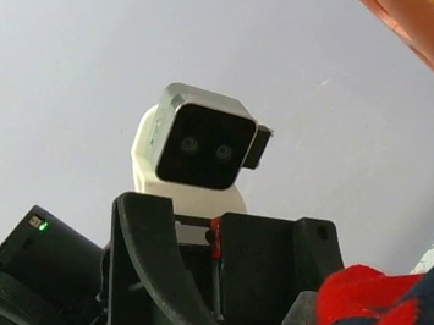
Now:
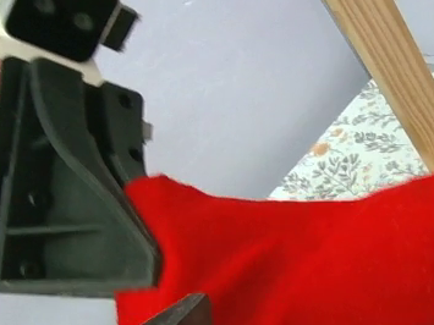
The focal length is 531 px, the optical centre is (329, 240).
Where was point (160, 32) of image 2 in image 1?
[300, 112]
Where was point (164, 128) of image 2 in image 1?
[311, 203]
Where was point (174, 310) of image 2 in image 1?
on the gripper
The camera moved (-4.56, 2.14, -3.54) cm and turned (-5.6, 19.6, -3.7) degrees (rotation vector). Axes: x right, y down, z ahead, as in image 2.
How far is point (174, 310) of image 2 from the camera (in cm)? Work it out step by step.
Same point in image 1: it moves with the camera, so can't triangulate
Estimated depth ≈ 12.7 cm
